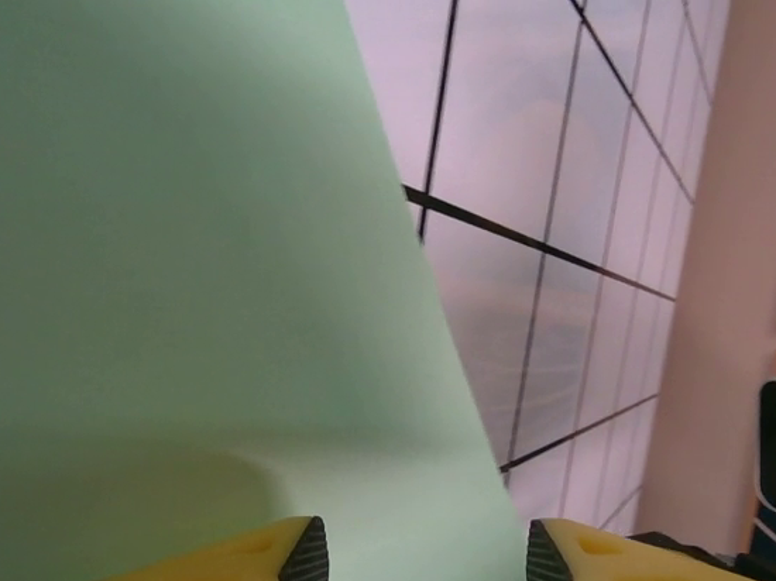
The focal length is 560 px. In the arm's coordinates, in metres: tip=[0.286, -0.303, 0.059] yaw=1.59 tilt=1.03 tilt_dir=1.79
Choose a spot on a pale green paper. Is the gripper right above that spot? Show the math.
Pale green paper: pixel (213, 354)
Where the gripper would land: (233, 467)
Gap right in the picture ≈ -0.002 m
Gap up in the picture ≈ 0.025 m
Picture right, in the arm's axes = (cos(yaw), sin(yaw)) = (cos(1.59), sin(1.59)) = (-0.019, 1.000)
Picture up, in the arm's axes = (-sin(yaw), cos(yaw)) = (-1.000, -0.019)
Move = gap right × picture right + gap up × picture up = -0.002 × (-0.019, 1.000) + 0.025 × (-1.000, -0.019) = (-0.025, -0.002) m
Target = tip + move = (0.286, -0.303) + (-0.025, -0.002) = (0.261, -0.305) m
Distance to move = √((-0.025)² + (-0.002)²) = 0.025 m
Lined up (within 0.02 m)? 0.025 ≥ 0.02, so no
